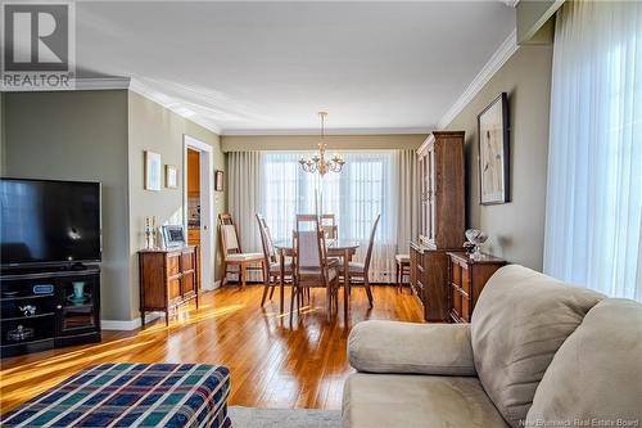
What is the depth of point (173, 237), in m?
4.61
